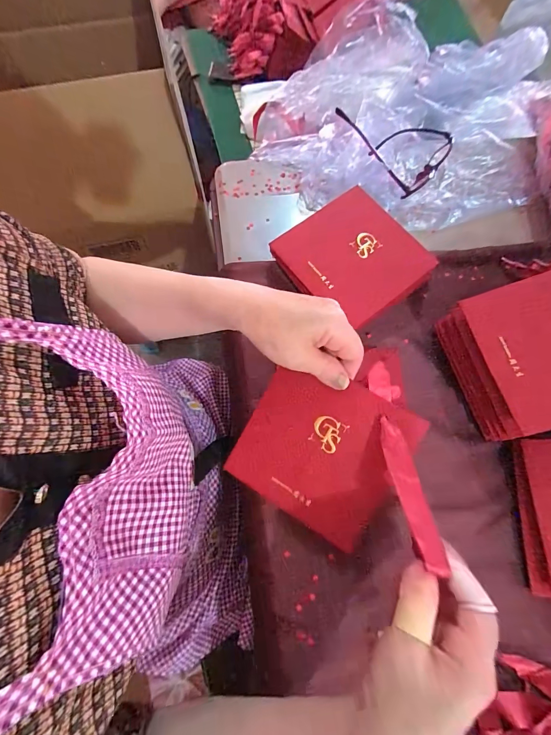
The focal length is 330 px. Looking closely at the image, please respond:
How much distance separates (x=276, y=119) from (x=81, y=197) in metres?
0.380

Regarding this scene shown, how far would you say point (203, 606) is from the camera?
41.7 cm

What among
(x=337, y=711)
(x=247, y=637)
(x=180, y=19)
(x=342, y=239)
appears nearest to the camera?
(x=337, y=711)

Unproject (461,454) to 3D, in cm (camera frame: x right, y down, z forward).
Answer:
(19.5, 9.1, 34.3)

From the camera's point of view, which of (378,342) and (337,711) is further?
(378,342)

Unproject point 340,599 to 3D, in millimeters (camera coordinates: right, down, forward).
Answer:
(60, 213, 300)

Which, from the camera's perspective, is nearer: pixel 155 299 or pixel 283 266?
pixel 155 299

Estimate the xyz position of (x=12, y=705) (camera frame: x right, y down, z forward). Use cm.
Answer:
(-11.9, 15.2, 14.7)

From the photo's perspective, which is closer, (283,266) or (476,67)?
(283,266)

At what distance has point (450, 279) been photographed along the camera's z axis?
0.415m

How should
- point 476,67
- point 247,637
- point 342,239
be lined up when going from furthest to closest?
point 476,67, point 247,637, point 342,239

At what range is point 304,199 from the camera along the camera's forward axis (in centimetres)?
45.6

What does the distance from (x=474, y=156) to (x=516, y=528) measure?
0.492 m

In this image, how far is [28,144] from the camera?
47.0 centimetres

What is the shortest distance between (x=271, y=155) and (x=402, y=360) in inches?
14.06

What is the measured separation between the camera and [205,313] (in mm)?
278

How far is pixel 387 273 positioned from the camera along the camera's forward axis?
371 millimetres

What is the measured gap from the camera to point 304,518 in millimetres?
305

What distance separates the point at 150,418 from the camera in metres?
0.224

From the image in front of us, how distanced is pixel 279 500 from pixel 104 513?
0.152 m

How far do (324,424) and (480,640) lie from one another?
0.168 metres

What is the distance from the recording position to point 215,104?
917 millimetres

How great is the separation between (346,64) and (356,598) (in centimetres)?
78.9
